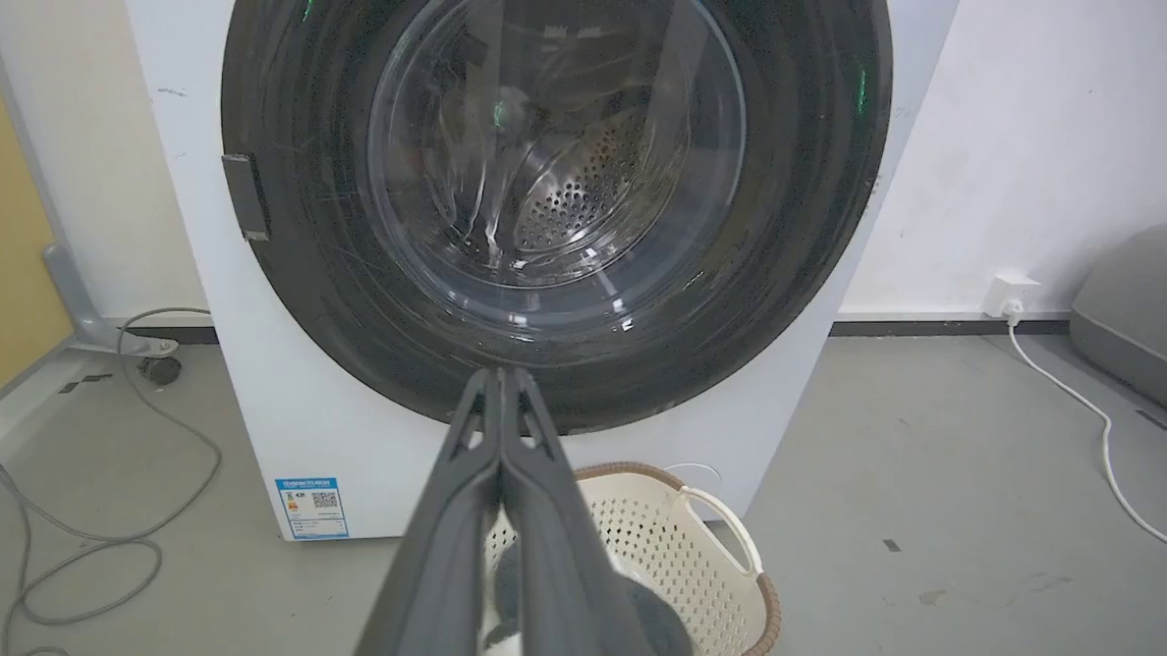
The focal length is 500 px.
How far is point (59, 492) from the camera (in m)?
0.722
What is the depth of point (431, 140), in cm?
42.1
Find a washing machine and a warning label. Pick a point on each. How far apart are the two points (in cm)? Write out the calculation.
Washing machine: pixel (554, 186), depth ≈ 46.5 cm
Warning label: pixel (310, 495), depth ≈ 58.4 cm
Gap in the image plane ≈ 42.6 cm
Depth gap = 58.4 - 46.5 = 11.9 cm
Total distance = sqrt(gap in the image plane^2 + depth gap^2) = sqrt(42.6^2 + 11.9^2) = 44.2 cm
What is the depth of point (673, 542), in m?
0.576
